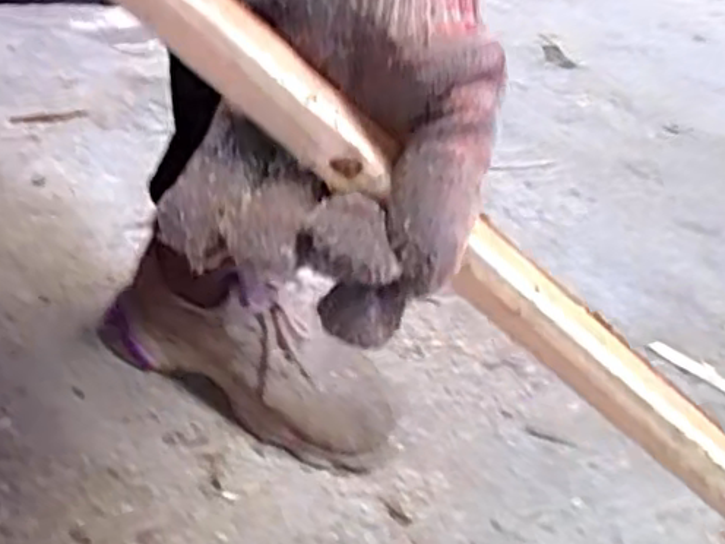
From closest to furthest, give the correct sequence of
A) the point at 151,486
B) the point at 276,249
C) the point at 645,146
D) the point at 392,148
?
the point at 276,249
the point at 392,148
the point at 151,486
the point at 645,146

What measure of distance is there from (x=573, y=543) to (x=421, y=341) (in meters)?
0.183

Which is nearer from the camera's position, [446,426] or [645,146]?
[446,426]

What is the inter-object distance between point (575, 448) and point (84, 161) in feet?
1.634

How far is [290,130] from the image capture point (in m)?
0.270

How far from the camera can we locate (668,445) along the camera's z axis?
343mm

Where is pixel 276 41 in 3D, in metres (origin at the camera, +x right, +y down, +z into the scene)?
(-0.027, -0.073, 0.267)

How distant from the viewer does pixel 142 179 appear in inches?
31.18

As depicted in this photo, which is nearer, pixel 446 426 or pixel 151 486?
pixel 151 486

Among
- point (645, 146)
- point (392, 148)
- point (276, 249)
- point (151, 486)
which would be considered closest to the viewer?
point (276, 249)

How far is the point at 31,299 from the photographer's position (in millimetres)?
644

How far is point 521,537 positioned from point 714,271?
1.202 feet

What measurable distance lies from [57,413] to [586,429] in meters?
0.354

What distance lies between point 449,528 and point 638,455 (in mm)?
146

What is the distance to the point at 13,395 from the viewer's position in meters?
0.560

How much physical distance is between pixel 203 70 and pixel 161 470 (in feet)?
1.097

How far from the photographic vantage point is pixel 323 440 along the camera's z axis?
1.798 ft

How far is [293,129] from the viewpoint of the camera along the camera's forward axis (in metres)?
0.269

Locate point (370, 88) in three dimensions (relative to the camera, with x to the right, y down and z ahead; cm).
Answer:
(0.2, -5.9, 27.4)

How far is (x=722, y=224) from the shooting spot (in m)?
0.880

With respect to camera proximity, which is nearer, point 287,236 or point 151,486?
point 287,236

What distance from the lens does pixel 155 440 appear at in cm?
54.9

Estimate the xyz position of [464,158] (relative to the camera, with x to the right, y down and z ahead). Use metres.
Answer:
(0.030, -0.035, 0.265)
